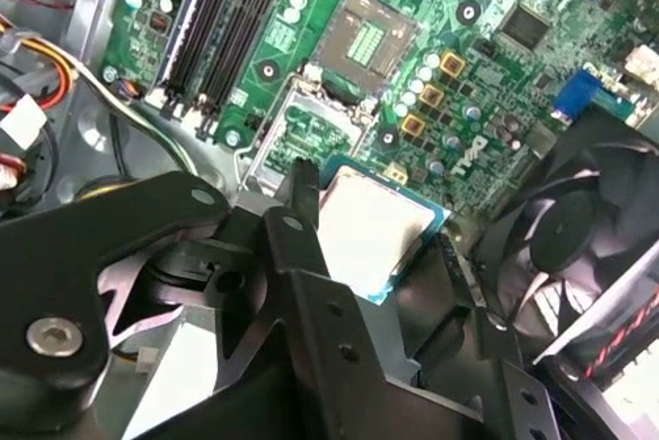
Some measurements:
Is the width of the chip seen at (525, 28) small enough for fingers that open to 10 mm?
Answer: No.
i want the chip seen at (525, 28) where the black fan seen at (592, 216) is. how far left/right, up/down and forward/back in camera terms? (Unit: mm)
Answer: right 3, down 100 and back 60
